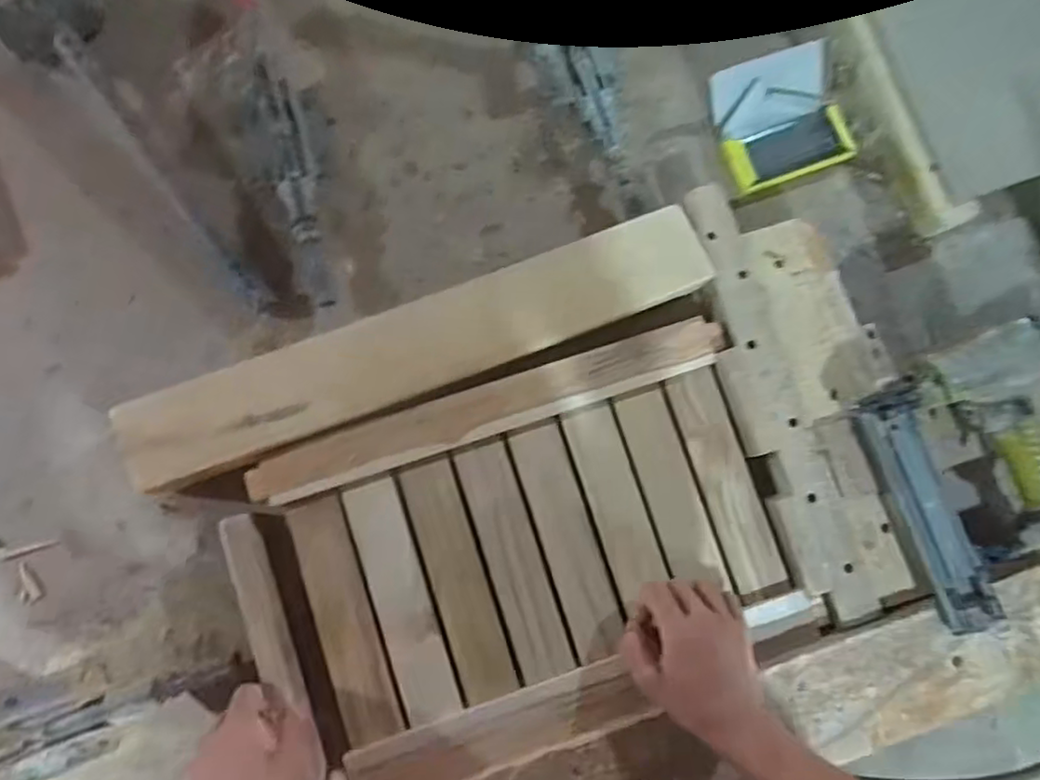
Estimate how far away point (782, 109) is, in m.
0.64
